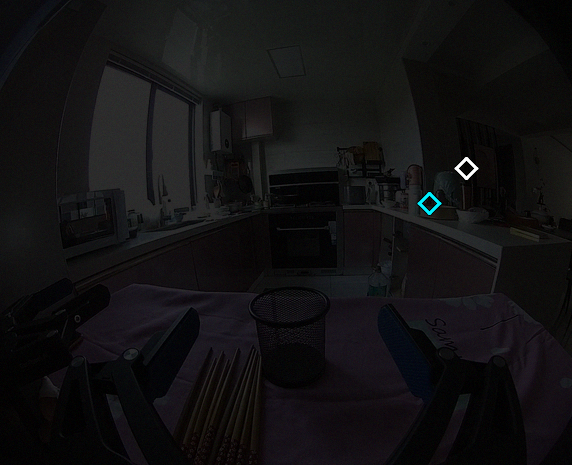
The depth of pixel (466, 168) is 2.42 m.
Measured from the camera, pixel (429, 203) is 1.37 m away.
